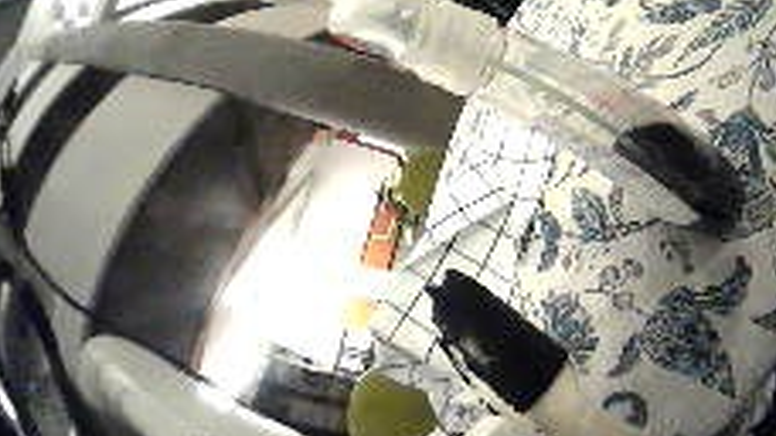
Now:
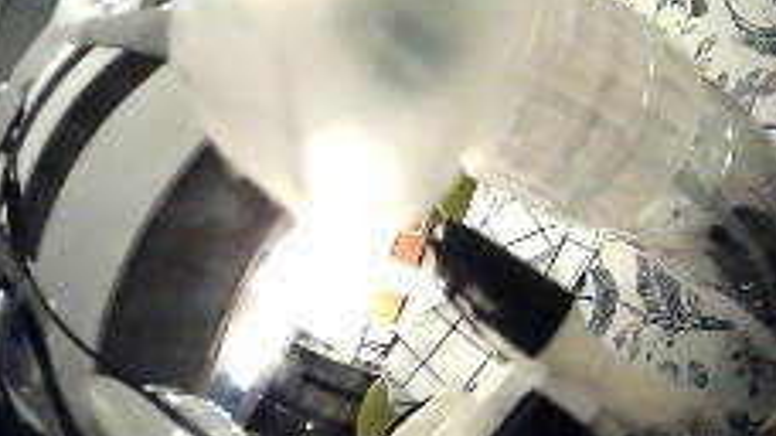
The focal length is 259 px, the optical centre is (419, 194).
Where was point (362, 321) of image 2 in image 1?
[339, 328]
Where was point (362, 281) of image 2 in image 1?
[335, 287]
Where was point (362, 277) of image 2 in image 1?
[334, 284]
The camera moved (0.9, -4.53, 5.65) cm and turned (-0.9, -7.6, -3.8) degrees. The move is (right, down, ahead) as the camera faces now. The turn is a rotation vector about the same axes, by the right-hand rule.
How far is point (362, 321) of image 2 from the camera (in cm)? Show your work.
Match in image 1: (339, 328)
Lens distortion: too large to triangulate
Depth ≈ 398.5 cm
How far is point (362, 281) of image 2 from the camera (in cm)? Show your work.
Match in image 1: (335, 287)
Lens distortion: small
Corrected for the turn = (335, 287) rotated by (0.9, 7.6, 3.8) degrees = (366, 275)
Parallax in y = 275 - 281 = -6 px, too small to triangulate
Depth ≈ 407.5 cm
